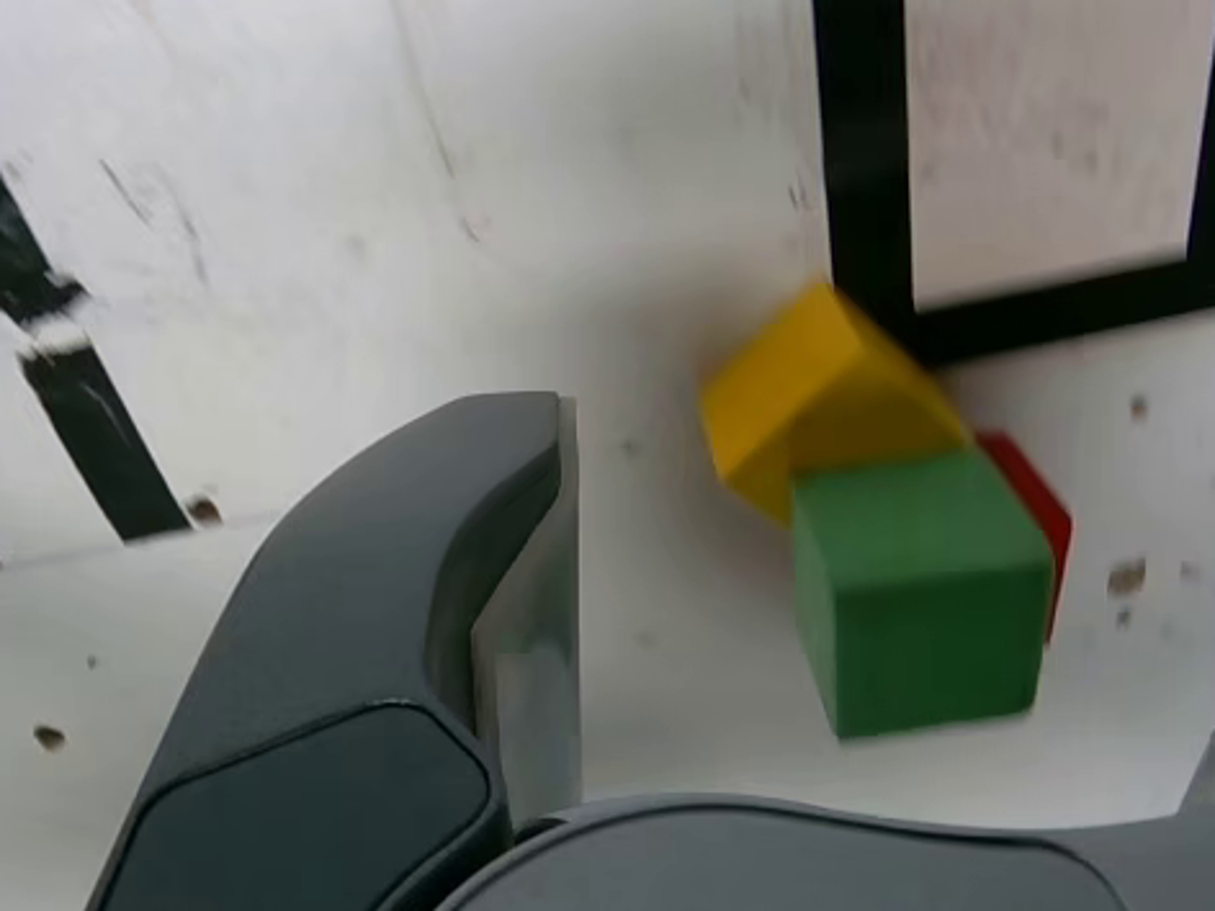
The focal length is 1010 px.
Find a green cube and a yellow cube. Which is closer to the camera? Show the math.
Green cube: pixel (922, 567), depth ≈ 19.0 cm
Yellow cube: pixel (819, 395), depth ≈ 21.0 cm
Depths: 19.0 < 21.0
Closer: green cube
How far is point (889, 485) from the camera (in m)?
0.21
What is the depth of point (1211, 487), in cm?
26.3
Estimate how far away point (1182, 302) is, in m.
0.23
